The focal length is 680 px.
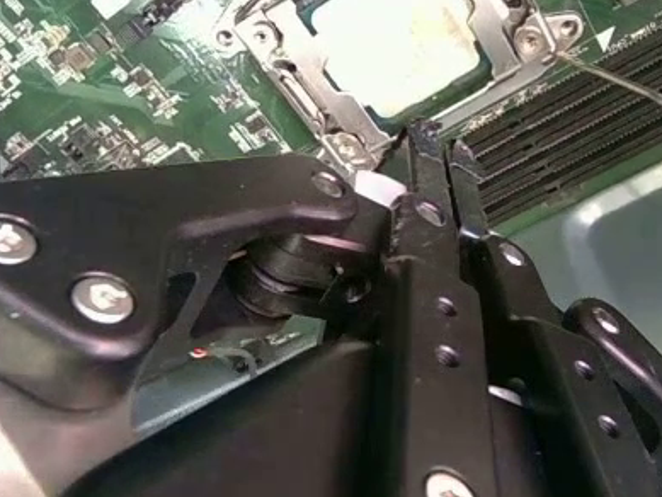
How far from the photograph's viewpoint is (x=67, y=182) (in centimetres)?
8.3

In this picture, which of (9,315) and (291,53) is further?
(291,53)

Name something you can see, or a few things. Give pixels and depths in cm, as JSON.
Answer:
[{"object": "cpu", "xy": [395, 33], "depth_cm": 20.3}, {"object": "locking lever", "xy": [642, 89], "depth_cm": 21.1}]

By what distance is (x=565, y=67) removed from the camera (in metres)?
0.21

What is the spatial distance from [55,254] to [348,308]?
2.01 inches

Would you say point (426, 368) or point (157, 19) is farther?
point (157, 19)

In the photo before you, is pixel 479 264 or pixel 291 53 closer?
pixel 479 264

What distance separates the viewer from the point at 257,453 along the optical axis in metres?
0.07

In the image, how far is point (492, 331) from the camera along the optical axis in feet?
0.35

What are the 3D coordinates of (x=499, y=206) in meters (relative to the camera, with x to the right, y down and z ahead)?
(0.062, -0.015, 0.244)

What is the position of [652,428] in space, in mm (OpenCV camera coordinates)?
(49, 27, 101)

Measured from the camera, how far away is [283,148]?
0.783 ft

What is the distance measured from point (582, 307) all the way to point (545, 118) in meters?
0.12

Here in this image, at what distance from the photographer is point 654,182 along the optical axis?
0.23 meters

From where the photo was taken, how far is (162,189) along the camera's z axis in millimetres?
91

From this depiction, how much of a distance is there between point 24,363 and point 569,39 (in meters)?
0.19

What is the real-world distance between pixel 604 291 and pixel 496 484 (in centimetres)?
16.1

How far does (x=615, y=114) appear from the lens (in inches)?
8.68
